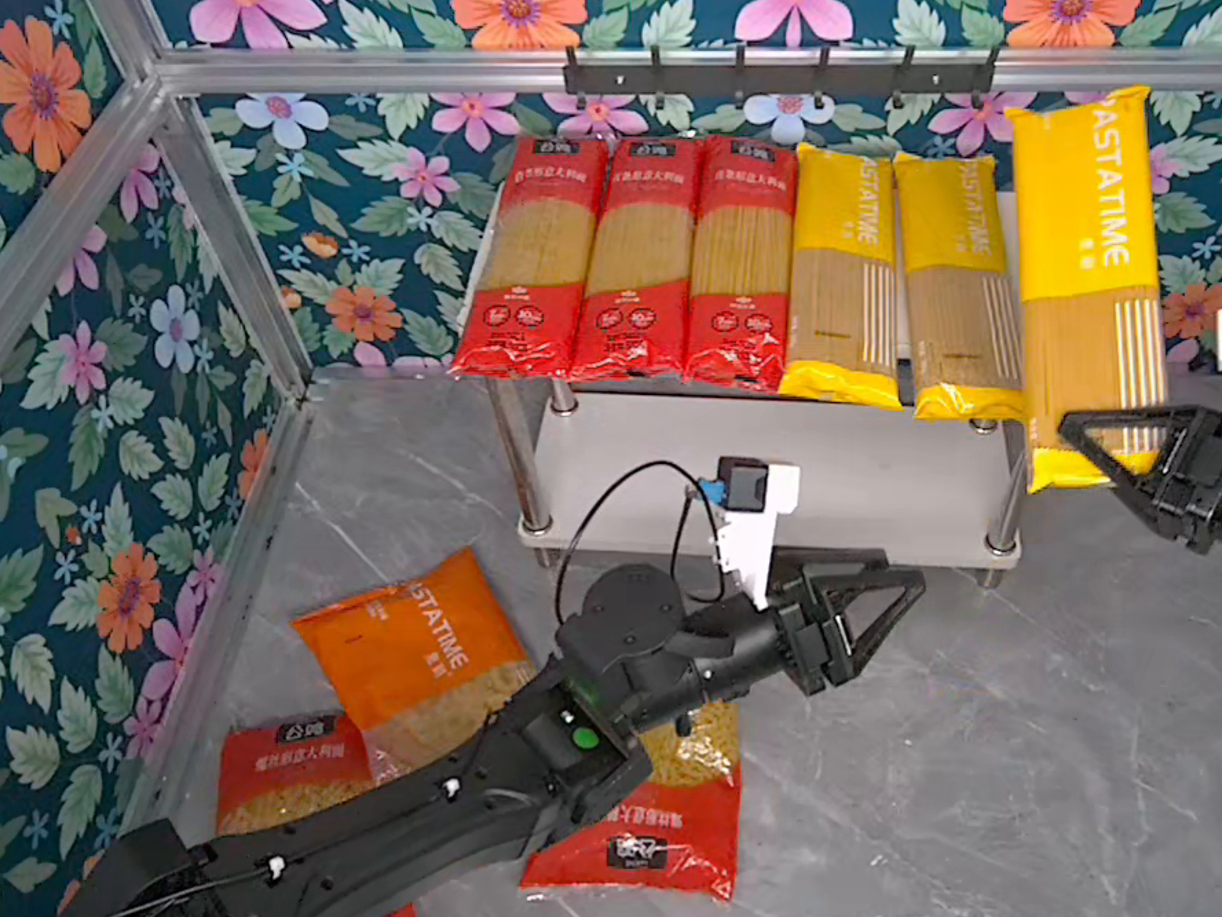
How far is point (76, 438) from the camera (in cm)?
88.6
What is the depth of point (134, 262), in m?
0.97
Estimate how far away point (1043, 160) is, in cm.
67.7
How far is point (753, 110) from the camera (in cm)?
100.5
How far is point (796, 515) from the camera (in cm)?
63.1
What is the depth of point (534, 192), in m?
0.85
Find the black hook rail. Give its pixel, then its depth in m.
(658, 81), 0.938 m
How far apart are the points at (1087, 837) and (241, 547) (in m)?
0.93
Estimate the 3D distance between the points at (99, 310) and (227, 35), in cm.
28.1
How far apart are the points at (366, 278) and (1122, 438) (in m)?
0.88
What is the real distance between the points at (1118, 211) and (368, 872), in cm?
57.4
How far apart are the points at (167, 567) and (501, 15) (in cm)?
63.8
